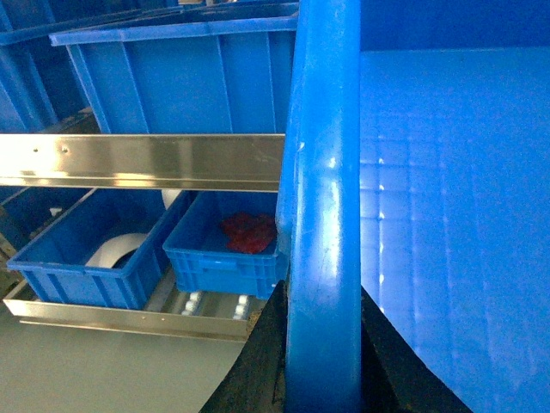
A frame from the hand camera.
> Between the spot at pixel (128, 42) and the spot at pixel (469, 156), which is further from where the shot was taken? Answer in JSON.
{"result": "spot at pixel (128, 42)"}
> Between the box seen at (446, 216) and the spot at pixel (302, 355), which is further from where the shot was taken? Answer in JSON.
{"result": "box seen at (446, 216)"}
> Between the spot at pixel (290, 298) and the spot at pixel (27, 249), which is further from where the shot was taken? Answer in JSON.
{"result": "spot at pixel (27, 249)"}
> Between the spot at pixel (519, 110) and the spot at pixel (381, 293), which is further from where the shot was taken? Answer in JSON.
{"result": "spot at pixel (519, 110)"}
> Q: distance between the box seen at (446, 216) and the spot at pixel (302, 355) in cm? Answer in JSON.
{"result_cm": 20}
